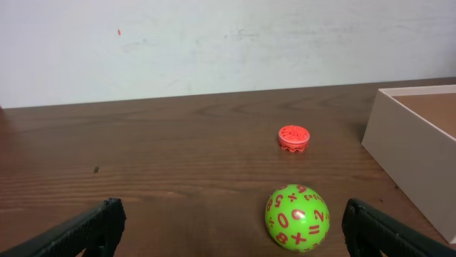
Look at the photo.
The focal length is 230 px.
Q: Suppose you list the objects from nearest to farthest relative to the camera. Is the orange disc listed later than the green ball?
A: yes
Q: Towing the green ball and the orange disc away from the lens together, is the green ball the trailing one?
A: yes
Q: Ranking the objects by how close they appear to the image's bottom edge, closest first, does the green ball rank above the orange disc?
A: yes
